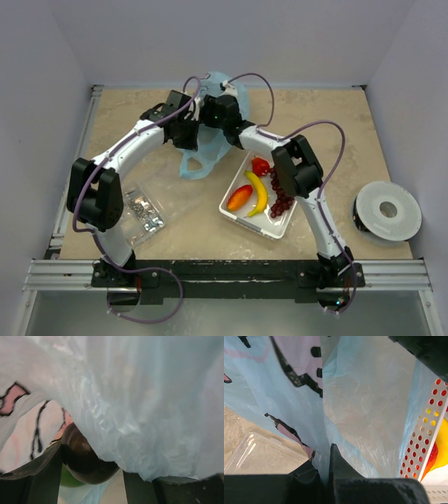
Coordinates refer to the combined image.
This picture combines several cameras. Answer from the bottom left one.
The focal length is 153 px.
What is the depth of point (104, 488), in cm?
20.7
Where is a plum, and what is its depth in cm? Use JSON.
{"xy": [82, 451], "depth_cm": 12.1}
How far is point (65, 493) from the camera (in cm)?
24.8
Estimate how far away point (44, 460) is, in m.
0.097
